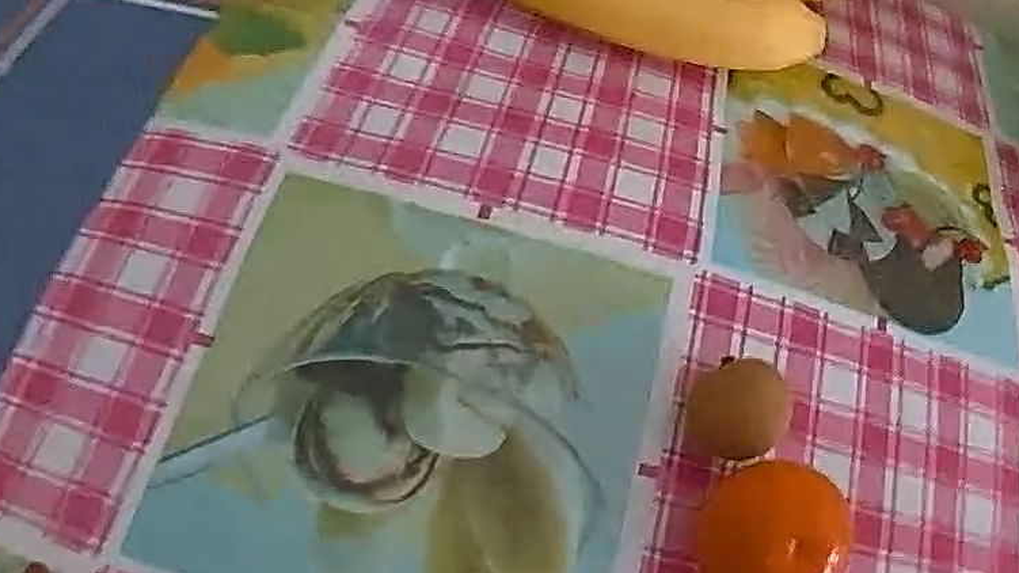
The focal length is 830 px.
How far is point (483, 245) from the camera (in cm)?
22.3
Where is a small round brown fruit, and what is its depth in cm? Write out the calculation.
Position in the image: (740, 401)
Edge pixels: (685, 408), (790, 408)
Size in pixels = 790 - 685 = 105 px
Actual size ≈ 2.6 cm
Distance = focal length · actual size / size in pixels = 830 · 2.6 / 105 = 20.6 cm
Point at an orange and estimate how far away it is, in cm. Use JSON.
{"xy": [776, 518], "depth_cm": 17.2}
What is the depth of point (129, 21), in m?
0.247
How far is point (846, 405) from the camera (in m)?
0.222
